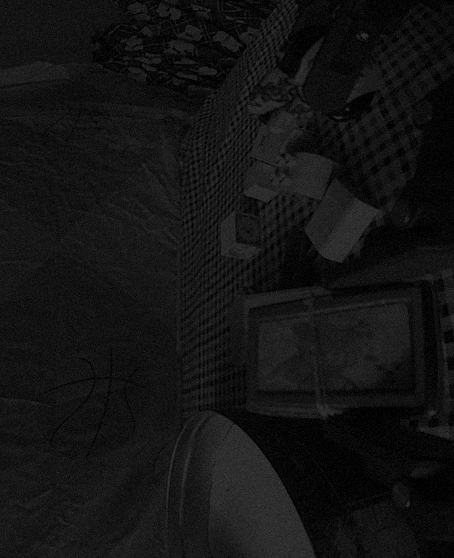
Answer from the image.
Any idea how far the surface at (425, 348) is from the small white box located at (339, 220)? About 13.8 centimetres.
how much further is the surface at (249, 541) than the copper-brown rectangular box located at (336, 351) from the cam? About 14.2 centimetres.
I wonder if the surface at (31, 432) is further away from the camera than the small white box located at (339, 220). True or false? True.
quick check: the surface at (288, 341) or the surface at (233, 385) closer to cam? The surface at (288, 341).
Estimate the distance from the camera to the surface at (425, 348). About 9.1 centimetres.
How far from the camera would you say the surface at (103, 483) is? About 37.2 centimetres.
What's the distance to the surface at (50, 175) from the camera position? About 55.3 centimetres.
